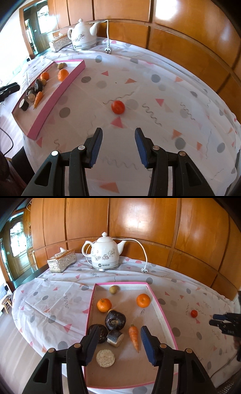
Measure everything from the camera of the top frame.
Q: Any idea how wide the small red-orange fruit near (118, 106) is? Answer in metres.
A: 0.03m.
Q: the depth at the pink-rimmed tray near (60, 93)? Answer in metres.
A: 0.22m.
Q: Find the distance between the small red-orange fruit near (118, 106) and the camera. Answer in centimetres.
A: 19cm.
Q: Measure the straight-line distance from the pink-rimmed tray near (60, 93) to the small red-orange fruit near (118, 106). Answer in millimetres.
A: 170mm.
